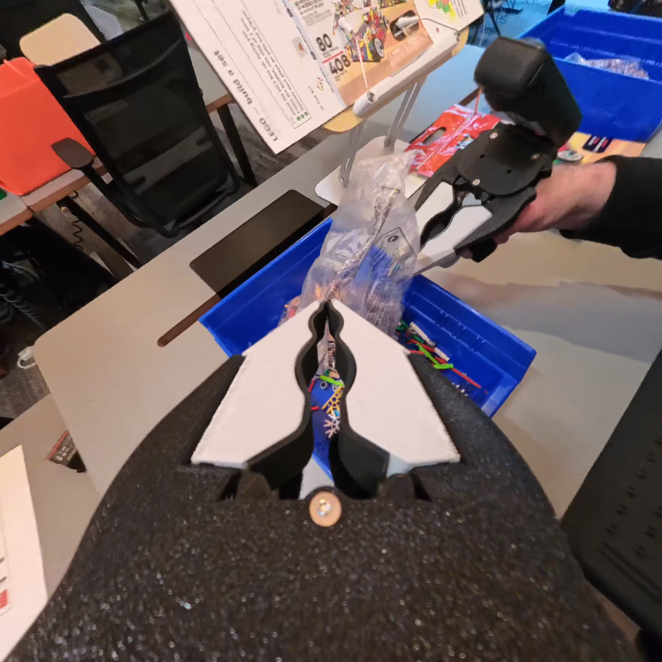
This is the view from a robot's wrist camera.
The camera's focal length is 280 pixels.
From where the camera stands, is the printed instruction sheet @ (322, 53) or the black chair @ (143, 125) closer?
Should be the printed instruction sheet.
From where the camera stands, is the blue bin @ (465, 340) or the red packet @ (451, 136) closer?
Should be the blue bin.
From where the camera stands, is the point at (546, 4) or the point at (16, 19) closer?
Should be the point at (16, 19).
From where the camera stands, is the point at (95, 30) or the point at (448, 351) closer?
Should be the point at (448, 351).
From where the camera stands, is the point at (113, 401) or the point at (106, 205) closer?
Should be the point at (113, 401).
What's the camera's distance to the point at (200, 309) in m?
The camera is 0.450 metres from the point at (200, 309).
For the log: distance between the black chair @ (143, 125) and the red packet @ (451, 136) in m?
1.053 metres or so.
